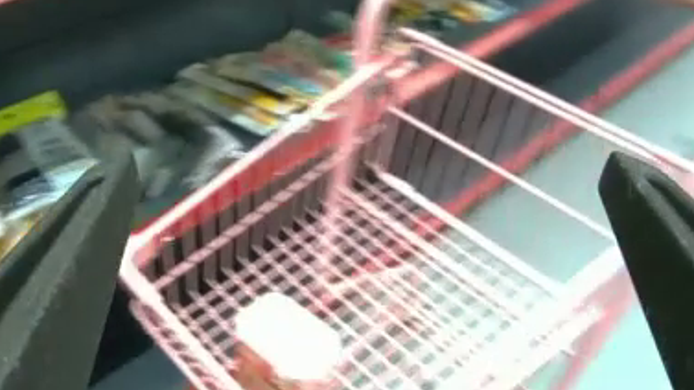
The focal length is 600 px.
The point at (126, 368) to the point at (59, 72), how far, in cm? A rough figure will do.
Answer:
Close to 57 cm.
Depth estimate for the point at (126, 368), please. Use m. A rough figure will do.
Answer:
It's about 1.16 m away.
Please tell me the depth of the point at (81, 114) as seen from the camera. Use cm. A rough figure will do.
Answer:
The camera is 98 cm from the point at (81, 114).
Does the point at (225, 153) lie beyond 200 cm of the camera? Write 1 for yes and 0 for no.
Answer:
0
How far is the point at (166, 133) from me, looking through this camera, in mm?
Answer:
975 mm from the camera.
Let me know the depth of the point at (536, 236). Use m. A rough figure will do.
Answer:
Roughly 1.68 m.
